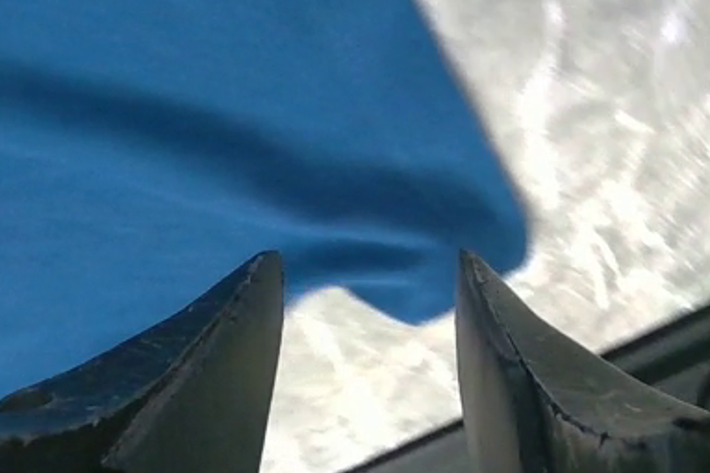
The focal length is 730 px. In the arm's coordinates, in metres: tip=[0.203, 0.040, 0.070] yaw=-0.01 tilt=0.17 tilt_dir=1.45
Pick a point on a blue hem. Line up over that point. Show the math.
Blue hem: pixel (63, 19)
Going straight down, the gripper lands at: (371, 99)
Error right in the image ≈ -0.074 m
Error up in the image ≈ 0.026 m
Image right, in the arm's axes = (cos(yaw), sin(yaw)) = (cos(-0.01), sin(-0.01)) = (1.000, -0.010)
Image up, in the arm's axes = (-sin(yaw), cos(yaw)) = (0.010, 1.000)
Move = error right × image right + error up × image up = -0.074 × (1.000, -0.010) + 0.026 × (0.010, 1.000) = (-0.074, 0.027) m
New position = tip + move = (0.203, 0.040) + (-0.074, 0.027) = (0.129, 0.067) m
Length of the move = √((-0.074)² + 0.027²) = 0.079 m
Lined up to begin with (within 0.02 m)? 0.079 ≥ 0.02, so no
